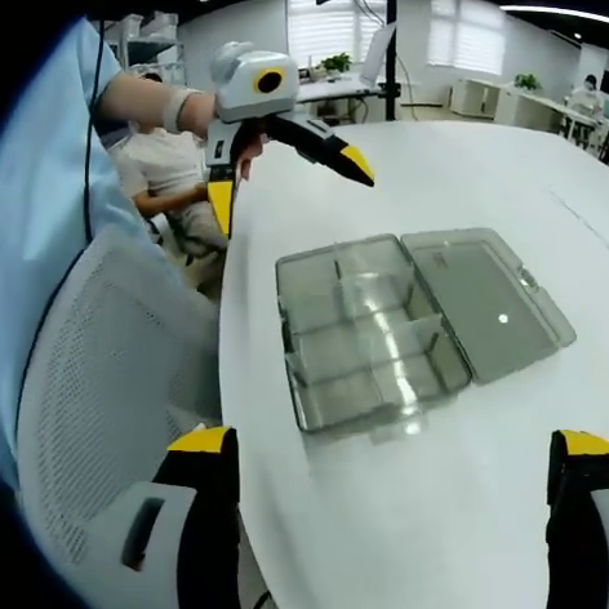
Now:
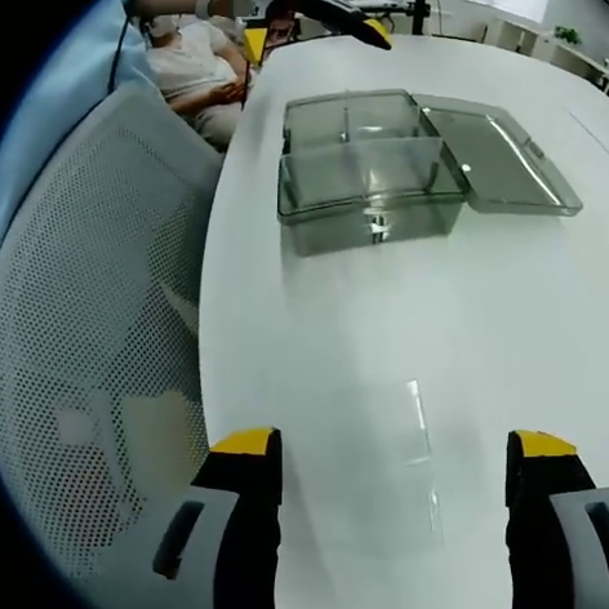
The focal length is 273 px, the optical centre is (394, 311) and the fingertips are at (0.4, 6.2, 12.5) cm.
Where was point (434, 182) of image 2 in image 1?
[434, 346]
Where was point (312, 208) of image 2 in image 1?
[329, 424]
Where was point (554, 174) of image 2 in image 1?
[549, 307]
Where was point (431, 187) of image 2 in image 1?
[433, 352]
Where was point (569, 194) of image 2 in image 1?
[565, 327]
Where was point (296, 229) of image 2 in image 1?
[315, 435]
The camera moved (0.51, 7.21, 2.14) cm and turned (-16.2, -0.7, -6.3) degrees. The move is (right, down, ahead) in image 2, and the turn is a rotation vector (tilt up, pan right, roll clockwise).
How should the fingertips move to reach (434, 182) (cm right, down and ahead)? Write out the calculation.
In image 1: (434, 346)
Lens distortion: too large to triangulate
Depth by eye ≈ 19.3 cm
Right of the camera ≈ 3.1 cm
Down from the camera ≈ -10.0 cm
Offset = (right, down, depth) − fingertips = (3.1, -10.0, 19.3) − (0.4, 6.2, 12.5) = (2.7, -16.2, 6.8) cm
Is that point where the fingertips would close? no
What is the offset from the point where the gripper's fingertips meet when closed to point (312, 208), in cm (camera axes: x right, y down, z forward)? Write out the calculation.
In image 1: (329, 424)
Lens distortion: too large to triangulate
Depth by eye ≈ 13.4 cm
Right of the camera ≈ -4.4 cm
Down from the camera ≈ -5.5 cm
Offset = (right, down, depth) − fingertips = (-4.4, -5.5, 13.4) − (0.4, 6.2, 12.5) = (-4.8, -11.7, 0.9) cm
Is that point where the fingertips would close? no
